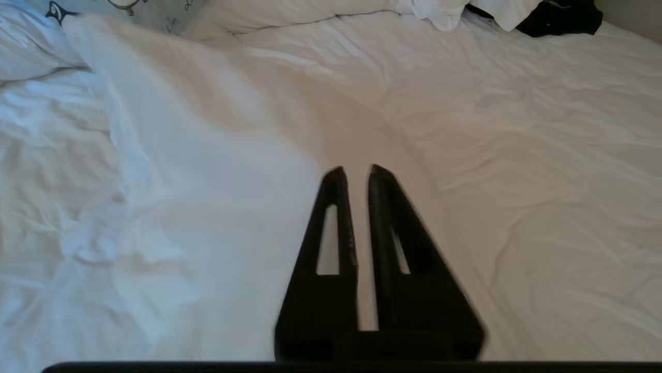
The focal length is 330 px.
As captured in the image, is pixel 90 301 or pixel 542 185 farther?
pixel 542 185

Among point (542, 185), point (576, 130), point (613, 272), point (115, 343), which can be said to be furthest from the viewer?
point (576, 130)

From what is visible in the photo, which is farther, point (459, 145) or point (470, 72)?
point (470, 72)

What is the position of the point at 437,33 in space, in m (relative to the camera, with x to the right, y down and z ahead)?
(0.296, -0.435, 0.934)

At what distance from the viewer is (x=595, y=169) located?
0.63 metres

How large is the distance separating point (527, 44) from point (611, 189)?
52.3 centimetres

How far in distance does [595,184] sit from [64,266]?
862 mm

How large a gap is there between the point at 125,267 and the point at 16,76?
0.49 meters

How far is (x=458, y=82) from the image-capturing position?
2.585ft

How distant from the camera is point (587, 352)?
41.9 centimetres

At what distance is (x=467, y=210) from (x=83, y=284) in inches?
22.16

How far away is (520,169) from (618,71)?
56.4 cm

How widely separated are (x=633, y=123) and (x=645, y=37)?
567mm

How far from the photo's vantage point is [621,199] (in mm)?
591

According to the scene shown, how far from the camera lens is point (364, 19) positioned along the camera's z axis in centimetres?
95.5

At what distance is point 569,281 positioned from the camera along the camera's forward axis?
481 mm

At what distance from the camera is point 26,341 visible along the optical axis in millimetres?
377

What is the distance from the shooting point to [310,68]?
0.78 m

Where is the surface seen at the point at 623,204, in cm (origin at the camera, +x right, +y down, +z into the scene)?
(51.5, 2.8, 58.2)

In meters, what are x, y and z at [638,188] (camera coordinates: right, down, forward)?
(0.565, 0.000, 0.607)

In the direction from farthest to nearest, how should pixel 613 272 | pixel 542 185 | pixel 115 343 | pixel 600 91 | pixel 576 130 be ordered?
pixel 600 91
pixel 576 130
pixel 542 185
pixel 613 272
pixel 115 343

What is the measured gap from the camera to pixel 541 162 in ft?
2.08

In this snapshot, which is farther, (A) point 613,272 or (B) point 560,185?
(B) point 560,185
